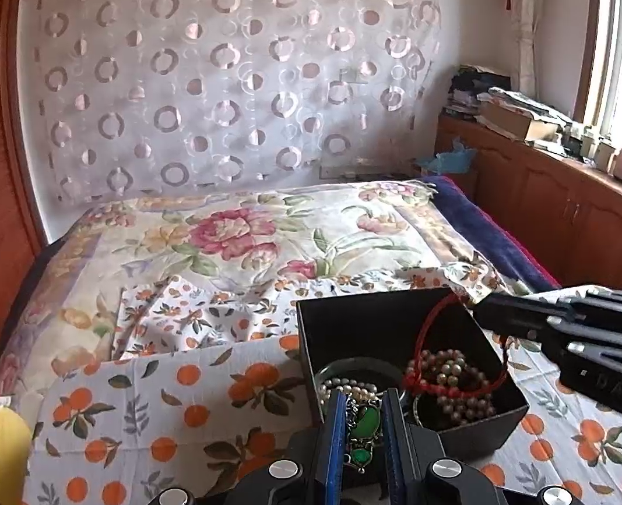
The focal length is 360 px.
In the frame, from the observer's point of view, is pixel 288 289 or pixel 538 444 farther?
pixel 288 289

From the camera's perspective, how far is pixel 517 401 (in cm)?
18.1

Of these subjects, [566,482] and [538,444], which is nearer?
[566,482]

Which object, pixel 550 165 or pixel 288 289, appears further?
pixel 550 165

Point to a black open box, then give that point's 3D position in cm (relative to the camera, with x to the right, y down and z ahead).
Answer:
[488,427], at (10.2, 10.1, 17.2)

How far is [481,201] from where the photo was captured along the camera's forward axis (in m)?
1.805

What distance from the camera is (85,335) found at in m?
0.632

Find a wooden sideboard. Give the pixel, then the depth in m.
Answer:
(569, 206), 1.222 m

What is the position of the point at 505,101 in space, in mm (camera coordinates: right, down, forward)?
(932, -811, 1507)

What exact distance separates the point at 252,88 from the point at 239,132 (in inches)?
9.95

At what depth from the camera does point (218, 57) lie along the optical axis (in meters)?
1.649

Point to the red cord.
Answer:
[432,322]

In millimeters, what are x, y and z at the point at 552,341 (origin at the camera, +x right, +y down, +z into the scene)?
(110, 38, 133)

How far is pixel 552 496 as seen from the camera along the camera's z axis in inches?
1.96

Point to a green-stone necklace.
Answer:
(365, 427)

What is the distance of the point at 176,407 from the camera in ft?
0.802

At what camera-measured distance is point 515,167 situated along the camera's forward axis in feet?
4.988

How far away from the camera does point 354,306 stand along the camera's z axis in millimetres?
267

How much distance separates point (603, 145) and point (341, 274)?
144.6 centimetres

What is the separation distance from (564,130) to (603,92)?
390 millimetres

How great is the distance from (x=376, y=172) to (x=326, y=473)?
2159 mm

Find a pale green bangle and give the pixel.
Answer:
[359,366]
